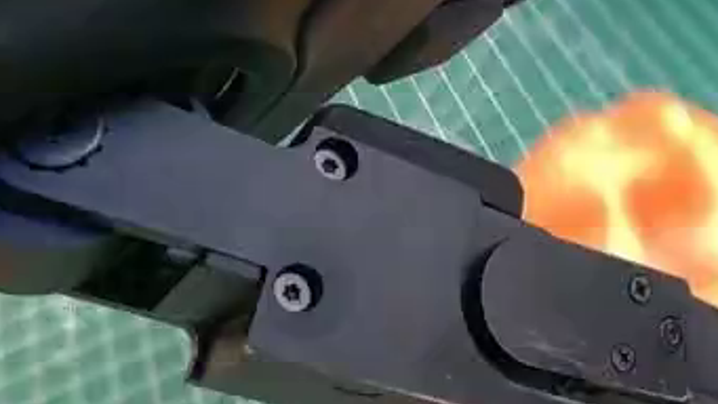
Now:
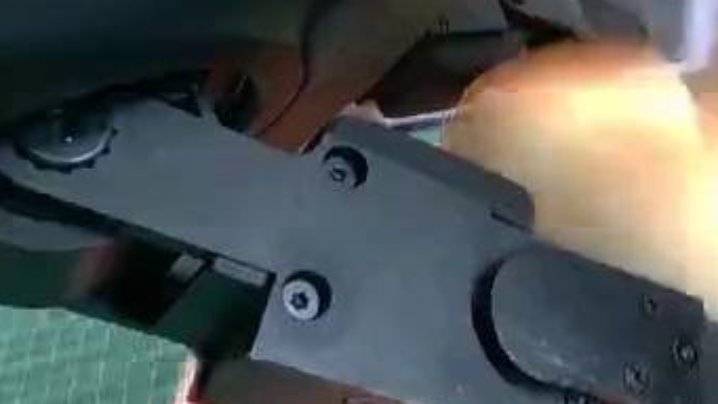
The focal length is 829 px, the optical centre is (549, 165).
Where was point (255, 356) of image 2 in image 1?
on the gripper
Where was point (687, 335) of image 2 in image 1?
on the gripper
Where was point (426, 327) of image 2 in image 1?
moved
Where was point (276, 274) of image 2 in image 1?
on the gripper
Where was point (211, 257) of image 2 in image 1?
on the gripper
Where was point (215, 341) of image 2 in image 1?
on the gripper
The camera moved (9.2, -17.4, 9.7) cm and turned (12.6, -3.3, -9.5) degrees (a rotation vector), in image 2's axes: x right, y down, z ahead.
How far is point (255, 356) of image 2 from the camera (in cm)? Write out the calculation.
Same point in image 1: it moves with the camera, so can't triangulate
Depth ≈ 6.7 cm
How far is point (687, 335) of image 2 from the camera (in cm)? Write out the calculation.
Same point in image 1: it moves with the camera, so can't triangulate
Depth ≈ 9.6 cm
